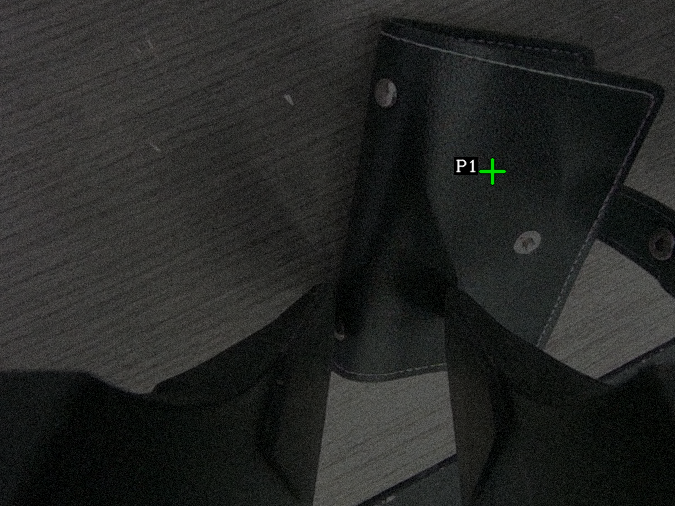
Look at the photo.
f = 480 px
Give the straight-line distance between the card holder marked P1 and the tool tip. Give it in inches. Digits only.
2.0
